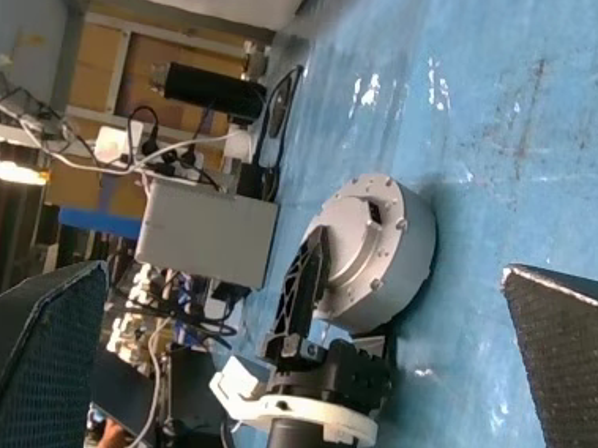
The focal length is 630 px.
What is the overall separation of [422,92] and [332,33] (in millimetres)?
349

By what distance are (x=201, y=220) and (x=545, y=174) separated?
0.56m

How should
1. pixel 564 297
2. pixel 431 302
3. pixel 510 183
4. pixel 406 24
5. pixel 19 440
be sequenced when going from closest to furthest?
pixel 19 440
pixel 564 297
pixel 510 183
pixel 431 302
pixel 406 24

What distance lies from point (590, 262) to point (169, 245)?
605 mm

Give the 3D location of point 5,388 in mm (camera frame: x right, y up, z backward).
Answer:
(-31, -17, -62)

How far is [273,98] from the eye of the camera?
1078 mm

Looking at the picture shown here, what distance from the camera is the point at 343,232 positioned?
37.1 centimetres

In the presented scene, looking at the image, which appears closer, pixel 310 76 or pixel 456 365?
pixel 456 365

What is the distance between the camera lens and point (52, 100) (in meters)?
1.05

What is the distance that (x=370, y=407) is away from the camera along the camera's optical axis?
0.34 metres

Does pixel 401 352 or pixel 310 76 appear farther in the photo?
pixel 310 76

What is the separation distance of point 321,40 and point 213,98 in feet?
1.25

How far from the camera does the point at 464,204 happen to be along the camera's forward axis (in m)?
0.33

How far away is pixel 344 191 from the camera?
41.2 centimetres

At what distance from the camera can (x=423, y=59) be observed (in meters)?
0.43

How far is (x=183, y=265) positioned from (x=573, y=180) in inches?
23.25

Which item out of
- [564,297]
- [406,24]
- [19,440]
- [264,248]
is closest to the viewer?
[19,440]

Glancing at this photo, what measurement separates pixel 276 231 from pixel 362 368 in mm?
480

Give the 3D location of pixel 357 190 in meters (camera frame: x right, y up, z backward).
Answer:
(0.036, 0.021, -0.399)

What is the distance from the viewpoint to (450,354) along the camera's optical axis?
30.6 cm

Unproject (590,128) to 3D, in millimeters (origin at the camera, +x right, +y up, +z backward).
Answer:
(109, 36, -246)

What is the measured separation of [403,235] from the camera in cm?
33.6

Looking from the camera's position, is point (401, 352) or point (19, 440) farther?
point (401, 352)
